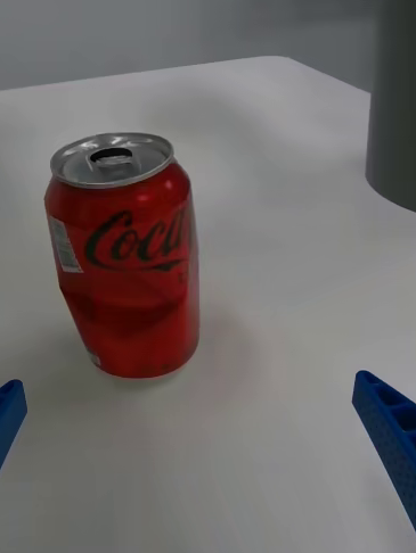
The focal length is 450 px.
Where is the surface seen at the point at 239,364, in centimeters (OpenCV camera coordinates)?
(1.8, 5.0, 25.7)

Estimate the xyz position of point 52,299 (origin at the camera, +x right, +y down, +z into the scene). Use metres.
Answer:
(-0.105, 0.016, 0.300)

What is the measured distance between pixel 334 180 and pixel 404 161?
0.256 ft

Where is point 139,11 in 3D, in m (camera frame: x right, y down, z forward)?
(-0.227, -0.883, 1.438)

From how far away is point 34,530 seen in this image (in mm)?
183

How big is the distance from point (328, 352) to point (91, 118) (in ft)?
1.633

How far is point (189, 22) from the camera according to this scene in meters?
1.492

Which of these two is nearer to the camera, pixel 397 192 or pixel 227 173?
pixel 397 192

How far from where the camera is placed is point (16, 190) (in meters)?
0.435

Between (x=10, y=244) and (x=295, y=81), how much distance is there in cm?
56.4

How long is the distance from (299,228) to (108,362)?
0.672ft

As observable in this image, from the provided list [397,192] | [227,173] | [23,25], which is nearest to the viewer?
[397,192]

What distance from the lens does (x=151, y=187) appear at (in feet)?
0.598

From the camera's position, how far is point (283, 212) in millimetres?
394

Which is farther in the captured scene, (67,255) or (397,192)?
(397,192)

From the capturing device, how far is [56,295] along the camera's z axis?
0.304 m

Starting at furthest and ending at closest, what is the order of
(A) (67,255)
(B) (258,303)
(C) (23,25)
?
(C) (23,25) → (B) (258,303) → (A) (67,255)

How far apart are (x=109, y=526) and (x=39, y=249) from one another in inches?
8.88

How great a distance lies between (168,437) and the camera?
0.718ft

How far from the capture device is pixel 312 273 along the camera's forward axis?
32.4 centimetres

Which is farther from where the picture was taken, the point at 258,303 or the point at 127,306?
the point at 258,303

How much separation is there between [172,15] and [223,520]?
162.1cm

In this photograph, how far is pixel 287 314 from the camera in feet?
0.951
